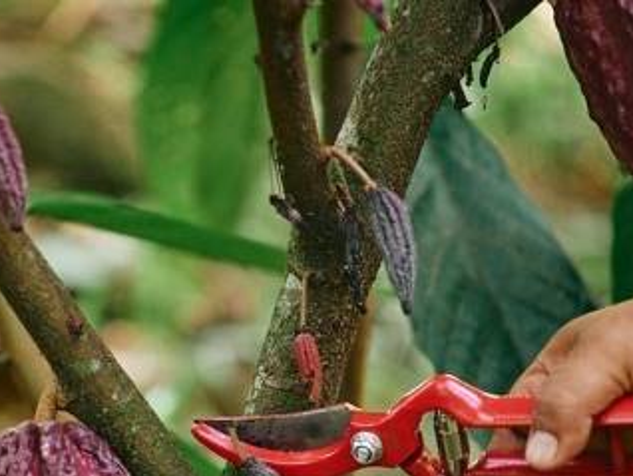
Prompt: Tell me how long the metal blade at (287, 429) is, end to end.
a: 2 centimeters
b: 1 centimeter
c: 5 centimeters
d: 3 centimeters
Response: c

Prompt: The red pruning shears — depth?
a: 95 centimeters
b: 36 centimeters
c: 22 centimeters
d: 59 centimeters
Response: a

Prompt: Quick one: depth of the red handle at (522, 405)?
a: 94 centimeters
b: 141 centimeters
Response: a

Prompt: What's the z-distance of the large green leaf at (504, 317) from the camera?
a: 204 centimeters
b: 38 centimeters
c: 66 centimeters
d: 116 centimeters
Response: d

